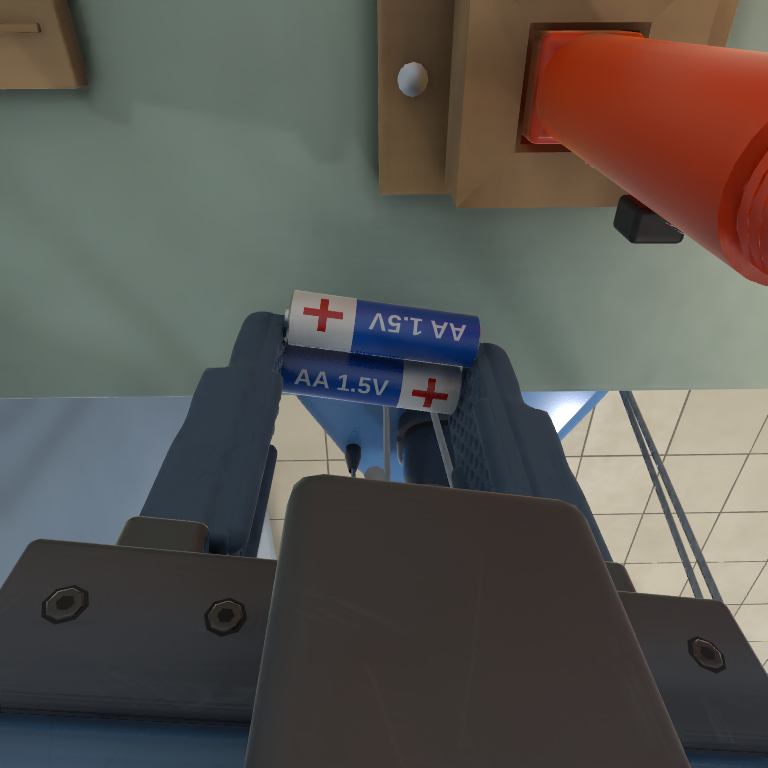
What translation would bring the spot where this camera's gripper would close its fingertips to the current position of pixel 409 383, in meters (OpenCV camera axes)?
(0.010, 0.004, -0.009)

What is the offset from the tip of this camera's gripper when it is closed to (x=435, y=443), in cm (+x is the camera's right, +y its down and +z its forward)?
(7.9, 9.1, 65.1)

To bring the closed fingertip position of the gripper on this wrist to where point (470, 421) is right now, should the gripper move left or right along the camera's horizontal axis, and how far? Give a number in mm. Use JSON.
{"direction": "right", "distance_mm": 25}

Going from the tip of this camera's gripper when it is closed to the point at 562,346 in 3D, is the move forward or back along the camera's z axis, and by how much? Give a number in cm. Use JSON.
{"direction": "forward", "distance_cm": 4.6}

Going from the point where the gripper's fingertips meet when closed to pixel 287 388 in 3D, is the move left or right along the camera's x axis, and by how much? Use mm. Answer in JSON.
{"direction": "left", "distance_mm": 23}

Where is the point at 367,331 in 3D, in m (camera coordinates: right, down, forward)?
(-0.004, -0.013, 0.139)

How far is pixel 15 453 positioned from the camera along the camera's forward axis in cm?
42.5

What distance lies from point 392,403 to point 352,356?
0.017m

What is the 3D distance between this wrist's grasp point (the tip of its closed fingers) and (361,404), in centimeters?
71.9

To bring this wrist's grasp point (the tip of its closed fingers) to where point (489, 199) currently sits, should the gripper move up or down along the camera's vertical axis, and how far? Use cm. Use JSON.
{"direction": "up", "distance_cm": 4.2}

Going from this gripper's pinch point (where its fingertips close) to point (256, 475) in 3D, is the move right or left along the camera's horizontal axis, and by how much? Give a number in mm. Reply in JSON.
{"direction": "left", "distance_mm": 19}

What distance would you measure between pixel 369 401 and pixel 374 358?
0.039 ft

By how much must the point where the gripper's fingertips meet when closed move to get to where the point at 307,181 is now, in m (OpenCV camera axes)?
(-0.020, -0.058, 0.011)

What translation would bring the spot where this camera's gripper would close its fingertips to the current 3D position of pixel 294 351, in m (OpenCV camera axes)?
(-0.020, -0.005, -0.011)

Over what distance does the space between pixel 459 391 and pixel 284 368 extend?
47 mm

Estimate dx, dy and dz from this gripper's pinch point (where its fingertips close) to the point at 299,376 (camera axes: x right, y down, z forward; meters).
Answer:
(-0.019, 0.002, -0.012)

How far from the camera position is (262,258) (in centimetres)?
18.3

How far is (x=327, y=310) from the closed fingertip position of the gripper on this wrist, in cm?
2.7

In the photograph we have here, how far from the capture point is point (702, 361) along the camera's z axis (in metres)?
0.209

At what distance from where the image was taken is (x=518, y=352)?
0.675ft
